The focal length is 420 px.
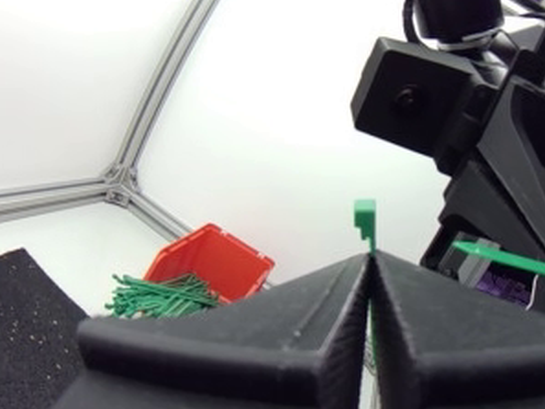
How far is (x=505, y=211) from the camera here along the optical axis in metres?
0.127

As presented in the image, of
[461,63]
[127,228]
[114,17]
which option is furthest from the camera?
[127,228]

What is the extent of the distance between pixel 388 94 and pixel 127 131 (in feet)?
2.687

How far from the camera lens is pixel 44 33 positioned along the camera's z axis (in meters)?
0.542

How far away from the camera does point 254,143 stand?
84.0cm

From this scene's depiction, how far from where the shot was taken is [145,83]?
859 mm

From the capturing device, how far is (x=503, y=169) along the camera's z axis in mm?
129

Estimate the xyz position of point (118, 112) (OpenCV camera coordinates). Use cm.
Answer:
(-33.7, -18.2, 83.6)

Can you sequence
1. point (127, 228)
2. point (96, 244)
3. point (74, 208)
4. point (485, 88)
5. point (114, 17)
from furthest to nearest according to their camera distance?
point (127, 228)
point (74, 208)
point (96, 244)
point (114, 17)
point (485, 88)

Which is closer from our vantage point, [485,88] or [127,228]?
[485,88]

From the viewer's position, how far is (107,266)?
68.8 cm

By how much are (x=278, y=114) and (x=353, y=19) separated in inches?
9.53

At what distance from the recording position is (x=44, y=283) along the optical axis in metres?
0.541

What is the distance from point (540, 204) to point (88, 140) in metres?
0.839

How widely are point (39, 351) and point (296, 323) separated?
0.509 meters

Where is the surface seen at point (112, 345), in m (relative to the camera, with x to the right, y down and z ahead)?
(-0.020, 0.017, 0.046)

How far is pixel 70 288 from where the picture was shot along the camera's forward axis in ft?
1.912

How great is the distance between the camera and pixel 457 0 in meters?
0.196

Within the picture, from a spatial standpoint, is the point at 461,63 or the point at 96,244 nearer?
the point at 461,63

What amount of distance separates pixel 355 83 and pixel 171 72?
1.290ft

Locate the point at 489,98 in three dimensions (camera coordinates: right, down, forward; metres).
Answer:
(0.093, -0.045, 0.158)

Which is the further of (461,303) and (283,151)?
(283,151)

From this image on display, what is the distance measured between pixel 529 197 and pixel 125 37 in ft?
2.511
